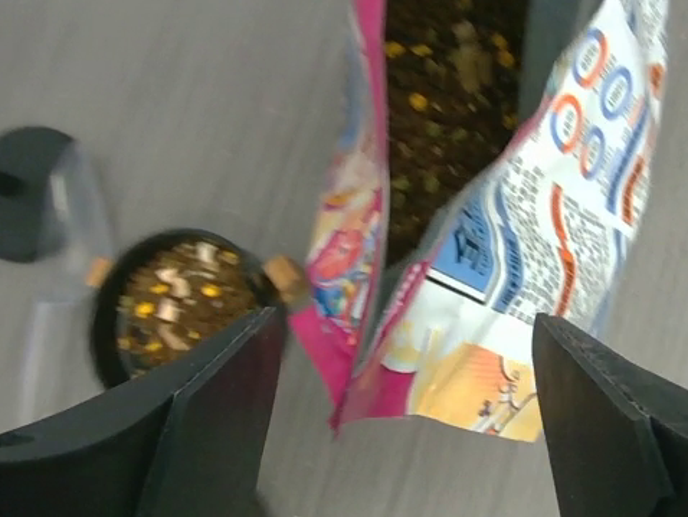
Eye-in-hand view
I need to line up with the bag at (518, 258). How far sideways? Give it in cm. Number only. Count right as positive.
+4.1
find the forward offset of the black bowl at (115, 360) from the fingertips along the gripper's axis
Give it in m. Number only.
0.133
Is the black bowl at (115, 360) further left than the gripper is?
yes
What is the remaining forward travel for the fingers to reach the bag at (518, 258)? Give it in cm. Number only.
5.8
